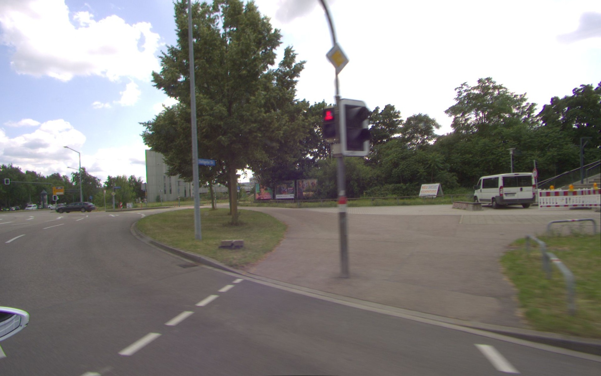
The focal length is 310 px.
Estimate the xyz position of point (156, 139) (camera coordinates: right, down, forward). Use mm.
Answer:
(-7435, -2701, 15855)

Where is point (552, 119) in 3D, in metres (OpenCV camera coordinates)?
(29.35, -8.27, 35.78)

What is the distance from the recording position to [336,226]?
556 inches

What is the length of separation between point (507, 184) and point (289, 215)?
14882 millimetres

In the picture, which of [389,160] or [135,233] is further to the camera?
[389,160]

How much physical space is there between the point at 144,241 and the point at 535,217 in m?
16.3

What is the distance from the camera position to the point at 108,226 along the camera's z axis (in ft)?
57.2

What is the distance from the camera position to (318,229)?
43.2 ft

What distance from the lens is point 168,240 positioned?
1060 cm

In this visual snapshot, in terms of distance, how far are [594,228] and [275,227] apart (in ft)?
37.8

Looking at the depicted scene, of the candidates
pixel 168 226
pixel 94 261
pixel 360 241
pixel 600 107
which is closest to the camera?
pixel 94 261

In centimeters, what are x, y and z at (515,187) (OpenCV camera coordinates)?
(1332, -37, 1905)

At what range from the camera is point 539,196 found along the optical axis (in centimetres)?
2064

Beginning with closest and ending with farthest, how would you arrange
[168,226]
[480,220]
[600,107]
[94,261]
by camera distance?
[94,261]
[480,220]
[168,226]
[600,107]

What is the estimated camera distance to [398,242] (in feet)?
29.8

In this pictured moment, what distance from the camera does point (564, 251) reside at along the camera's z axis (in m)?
7.06

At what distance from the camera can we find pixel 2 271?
6840 millimetres

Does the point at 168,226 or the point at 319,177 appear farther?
the point at 319,177

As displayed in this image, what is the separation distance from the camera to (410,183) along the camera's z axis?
136ft

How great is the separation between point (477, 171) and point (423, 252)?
37325mm

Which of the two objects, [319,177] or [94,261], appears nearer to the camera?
[94,261]

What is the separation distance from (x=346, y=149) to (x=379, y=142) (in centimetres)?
5239

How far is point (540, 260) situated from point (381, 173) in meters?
37.0
